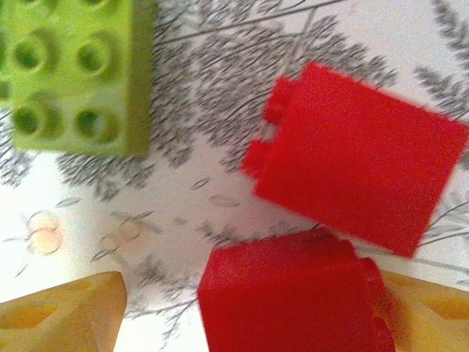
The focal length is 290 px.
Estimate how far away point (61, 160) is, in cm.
9.5
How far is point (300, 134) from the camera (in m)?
0.061
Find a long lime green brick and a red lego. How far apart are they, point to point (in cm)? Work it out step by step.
Long lime green brick: at (75, 56), depth ≈ 7.1 cm
Red lego: at (359, 160), depth ≈ 5.9 cm
Difference across the image ≈ 7.1 cm
Depth difference = 7.1 − 5.9 = 1.2 cm
Distance = √(difference across the image² + depth difference²) = √(7.1² + 1.2²) = 7.2 cm
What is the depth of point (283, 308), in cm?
6.4
